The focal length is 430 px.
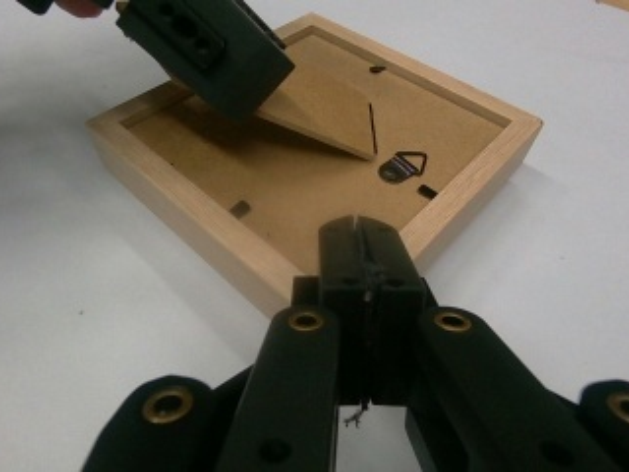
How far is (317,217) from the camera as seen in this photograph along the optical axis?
0.121 metres

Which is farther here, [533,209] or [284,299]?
[533,209]

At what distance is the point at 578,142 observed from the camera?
19.9 cm

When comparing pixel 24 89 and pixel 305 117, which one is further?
pixel 24 89

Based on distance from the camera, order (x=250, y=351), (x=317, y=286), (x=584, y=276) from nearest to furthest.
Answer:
(x=317, y=286) < (x=250, y=351) < (x=584, y=276)

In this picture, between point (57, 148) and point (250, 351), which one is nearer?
point (250, 351)

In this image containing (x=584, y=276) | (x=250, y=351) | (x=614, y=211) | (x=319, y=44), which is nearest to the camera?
(x=250, y=351)

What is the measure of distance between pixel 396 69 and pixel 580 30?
170 millimetres

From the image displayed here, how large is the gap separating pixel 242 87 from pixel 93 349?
9.1 cm

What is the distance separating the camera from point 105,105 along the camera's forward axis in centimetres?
20.8

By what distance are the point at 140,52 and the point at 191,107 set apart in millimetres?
106

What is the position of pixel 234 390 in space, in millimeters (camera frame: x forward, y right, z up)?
(65, -12, -24)

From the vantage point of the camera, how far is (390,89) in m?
0.174

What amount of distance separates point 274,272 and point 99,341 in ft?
0.214

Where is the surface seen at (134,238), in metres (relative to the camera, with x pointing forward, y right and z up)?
(0.158, -0.067, -0.001)

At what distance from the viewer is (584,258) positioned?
158 millimetres

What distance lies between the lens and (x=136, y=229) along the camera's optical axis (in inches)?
6.34

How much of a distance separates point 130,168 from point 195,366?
0.069 meters

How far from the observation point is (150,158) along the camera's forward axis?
0.142m

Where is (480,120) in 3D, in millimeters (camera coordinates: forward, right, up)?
(163, 63, 44)

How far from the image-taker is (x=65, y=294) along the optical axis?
14.3 cm

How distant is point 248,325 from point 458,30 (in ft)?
0.748

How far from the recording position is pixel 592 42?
0.258 meters
